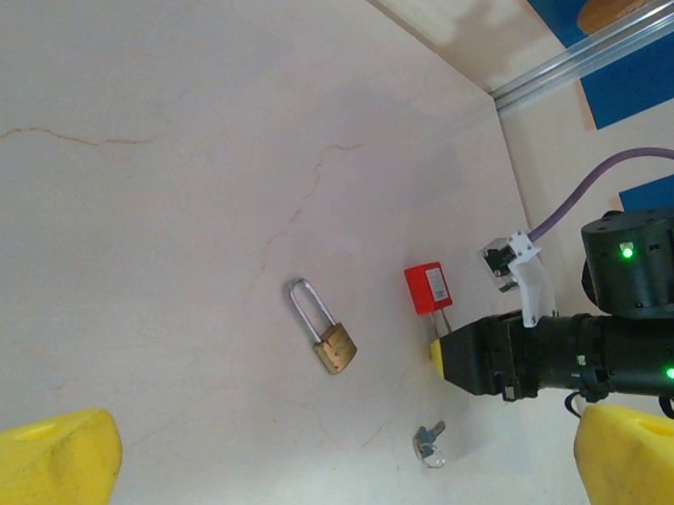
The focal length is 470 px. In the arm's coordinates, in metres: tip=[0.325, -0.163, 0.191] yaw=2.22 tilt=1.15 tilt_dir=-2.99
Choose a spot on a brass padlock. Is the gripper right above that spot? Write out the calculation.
Brass padlock: at (334, 347)
Spot straight below the gripper: (51, 469)
Error right in the picture ≈ 0.160 m
Error up in the picture ≈ 0.085 m
Picture right, in the arm's axes = (cos(yaw), sin(yaw)) = (cos(2.22), sin(2.22)) = (-0.605, 0.797)
Picture up, in the arm's axes = (-sin(yaw), cos(yaw)) = (-0.797, -0.605)
Move = error right · picture right + error up · picture up = 0.160 · (-0.605, 0.797) + 0.085 · (-0.797, -0.605) = (-0.165, 0.076) m
New position = tip + move = (0.325, -0.163) + (-0.165, 0.076) = (0.160, -0.087) m
Length of the move = √((-0.165)² + 0.076²) = 0.182 m
Lined up (within 0.02 m)? 0.182 ≥ 0.02, so no
